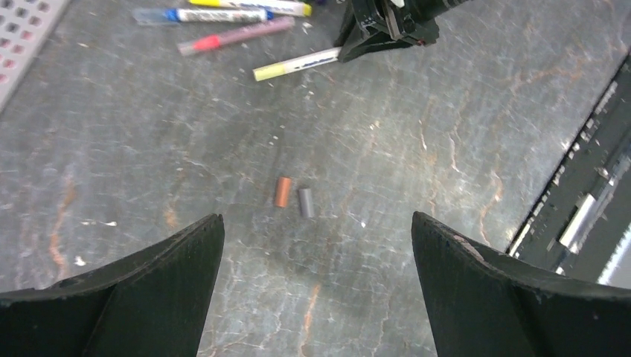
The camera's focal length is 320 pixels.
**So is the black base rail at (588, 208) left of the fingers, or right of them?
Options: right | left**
right

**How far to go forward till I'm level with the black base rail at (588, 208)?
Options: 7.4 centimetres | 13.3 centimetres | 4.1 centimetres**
13.3 centimetres

